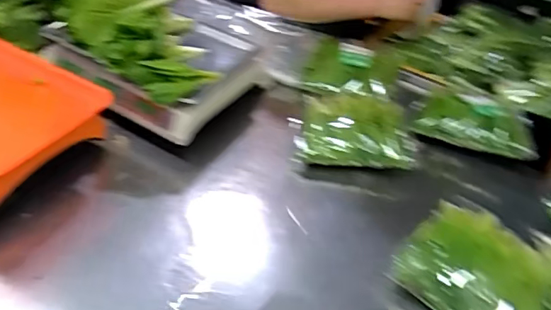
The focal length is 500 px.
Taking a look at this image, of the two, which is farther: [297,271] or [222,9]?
[222,9]

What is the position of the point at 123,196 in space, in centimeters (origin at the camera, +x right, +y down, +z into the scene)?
(-23.6, 6.2, 77.1)

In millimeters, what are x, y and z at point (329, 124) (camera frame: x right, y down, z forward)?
(97, -58, 900)

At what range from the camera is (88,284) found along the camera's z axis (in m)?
0.648

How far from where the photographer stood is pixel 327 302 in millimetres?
684

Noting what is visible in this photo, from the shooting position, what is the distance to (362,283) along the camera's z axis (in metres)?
0.706

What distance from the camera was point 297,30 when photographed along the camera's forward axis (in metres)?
1.224

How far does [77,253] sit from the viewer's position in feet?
2.228

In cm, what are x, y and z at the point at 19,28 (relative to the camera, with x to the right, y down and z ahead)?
(-52.5, -25.9, 98.0)

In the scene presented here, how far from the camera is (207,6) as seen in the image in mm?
1324

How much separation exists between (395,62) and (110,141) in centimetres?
69.2

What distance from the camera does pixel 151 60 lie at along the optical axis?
0.791 meters

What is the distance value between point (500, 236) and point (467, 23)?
0.778m

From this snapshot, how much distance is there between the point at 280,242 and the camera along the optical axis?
739mm

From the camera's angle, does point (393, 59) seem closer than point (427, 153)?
No

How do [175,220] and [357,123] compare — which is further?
[357,123]

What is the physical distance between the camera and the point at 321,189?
88.8 cm

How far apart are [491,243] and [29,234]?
65.3 cm

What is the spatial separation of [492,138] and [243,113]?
463mm

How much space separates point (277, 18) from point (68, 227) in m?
0.763

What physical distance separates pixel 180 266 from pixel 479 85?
853mm

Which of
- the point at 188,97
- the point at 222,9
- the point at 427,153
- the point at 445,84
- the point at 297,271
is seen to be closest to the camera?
the point at 297,271

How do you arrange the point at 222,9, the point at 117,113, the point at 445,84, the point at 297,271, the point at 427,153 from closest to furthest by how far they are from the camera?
the point at 297,271 < the point at 117,113 < the point at 427,153 < the point at 445,84 < the point at 222,9
